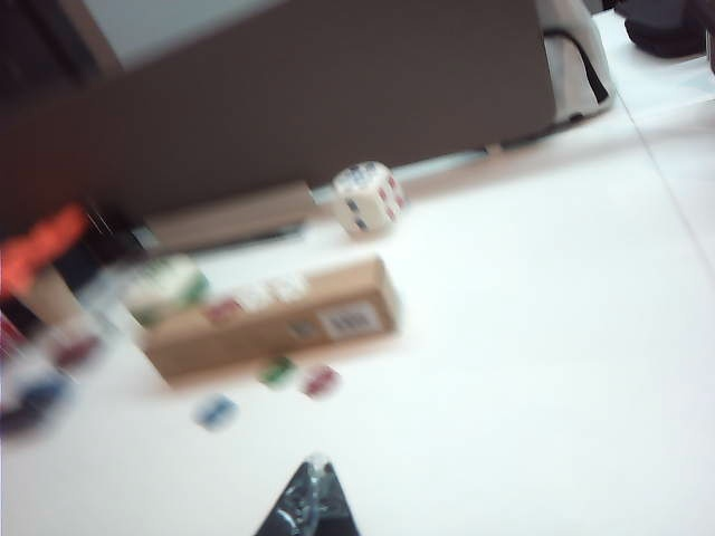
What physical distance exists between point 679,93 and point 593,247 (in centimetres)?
39.6

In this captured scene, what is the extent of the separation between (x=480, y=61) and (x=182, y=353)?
0.570 meters

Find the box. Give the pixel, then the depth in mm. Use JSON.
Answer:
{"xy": [273, 317], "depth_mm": 545}

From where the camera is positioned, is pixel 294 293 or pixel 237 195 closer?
pixel 294 293

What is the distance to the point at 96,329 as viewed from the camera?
74.5 cm

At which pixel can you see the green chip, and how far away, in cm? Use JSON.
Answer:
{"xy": [278, 371], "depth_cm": 56.2}

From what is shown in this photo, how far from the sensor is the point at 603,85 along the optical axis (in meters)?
0.785

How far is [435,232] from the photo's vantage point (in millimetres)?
697

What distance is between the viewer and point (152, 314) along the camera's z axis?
72.7cm

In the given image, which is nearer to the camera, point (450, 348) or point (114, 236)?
point (450, 348)

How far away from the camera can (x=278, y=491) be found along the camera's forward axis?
0.426 meters

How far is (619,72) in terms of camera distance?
918mm

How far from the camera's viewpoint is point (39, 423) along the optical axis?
2.021 feet

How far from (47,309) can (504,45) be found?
2.676 ft

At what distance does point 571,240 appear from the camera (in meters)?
0.570

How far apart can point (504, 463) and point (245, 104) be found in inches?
27.58

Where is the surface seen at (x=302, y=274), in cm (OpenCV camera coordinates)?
(-9.0, 1.1, 73.9)

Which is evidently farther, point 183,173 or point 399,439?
point 183,173

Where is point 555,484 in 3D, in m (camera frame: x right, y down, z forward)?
(0.131, 0.149, 0.350)
